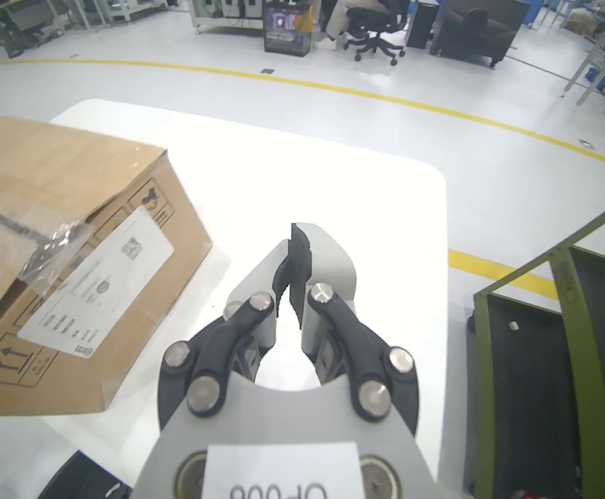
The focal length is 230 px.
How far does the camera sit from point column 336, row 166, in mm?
438
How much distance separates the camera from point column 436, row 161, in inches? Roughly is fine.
55
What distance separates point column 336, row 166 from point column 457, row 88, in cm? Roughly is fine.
246
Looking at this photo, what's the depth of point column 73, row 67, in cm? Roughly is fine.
239
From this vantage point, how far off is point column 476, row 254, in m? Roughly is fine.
1.01
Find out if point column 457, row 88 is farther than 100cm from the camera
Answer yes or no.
Yes
